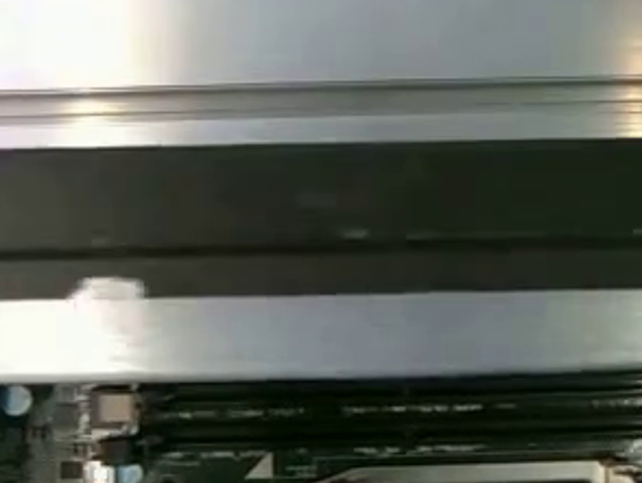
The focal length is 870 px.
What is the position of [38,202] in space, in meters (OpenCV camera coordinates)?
(-0.022, -0.003, 0.067)

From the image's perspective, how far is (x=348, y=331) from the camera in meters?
0.07

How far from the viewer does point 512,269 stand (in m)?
0.07

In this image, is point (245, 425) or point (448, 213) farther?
point (245, 425)

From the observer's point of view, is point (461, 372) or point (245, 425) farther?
point (245, 425)

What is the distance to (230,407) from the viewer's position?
216 millimetres

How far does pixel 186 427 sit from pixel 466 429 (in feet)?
0.23

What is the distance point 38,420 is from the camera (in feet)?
0.71

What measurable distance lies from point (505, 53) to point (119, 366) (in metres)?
0.20

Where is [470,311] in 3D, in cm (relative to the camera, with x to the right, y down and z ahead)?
(1.2, 0.6, 6.9)

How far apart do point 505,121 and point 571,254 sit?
184 millimetres

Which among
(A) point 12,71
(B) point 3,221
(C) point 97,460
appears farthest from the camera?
(A) point 12,71

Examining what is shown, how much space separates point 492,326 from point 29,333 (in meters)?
0.04

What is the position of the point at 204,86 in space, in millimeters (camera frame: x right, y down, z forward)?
(-33, -44, 247)

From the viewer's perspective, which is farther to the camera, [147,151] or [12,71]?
[12,71]

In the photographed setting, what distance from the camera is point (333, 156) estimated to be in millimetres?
67

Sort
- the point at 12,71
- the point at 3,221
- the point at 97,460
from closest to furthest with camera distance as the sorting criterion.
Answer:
the point at 3,221
the point at 97,460
the point at 12,71

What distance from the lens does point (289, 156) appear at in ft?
0.22

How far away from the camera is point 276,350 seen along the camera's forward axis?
0.226 ft

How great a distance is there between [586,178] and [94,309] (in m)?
0.04

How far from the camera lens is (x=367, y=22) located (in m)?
0.25

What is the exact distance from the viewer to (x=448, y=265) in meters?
0.07
